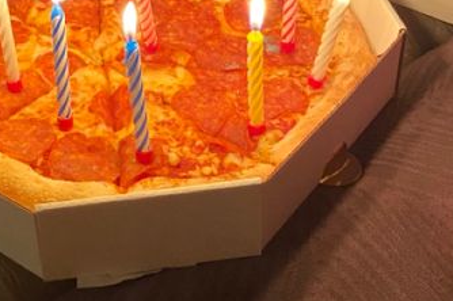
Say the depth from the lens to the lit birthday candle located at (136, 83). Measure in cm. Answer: ~87.8 centimetres
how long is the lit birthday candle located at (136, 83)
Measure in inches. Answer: ~3.4 inches
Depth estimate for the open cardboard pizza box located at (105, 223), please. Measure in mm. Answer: ~828 millimetres
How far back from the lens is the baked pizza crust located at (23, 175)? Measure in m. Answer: ~0.899 metres
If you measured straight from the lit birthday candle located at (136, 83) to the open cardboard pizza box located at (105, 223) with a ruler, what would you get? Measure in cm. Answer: ~8.7 centimetres
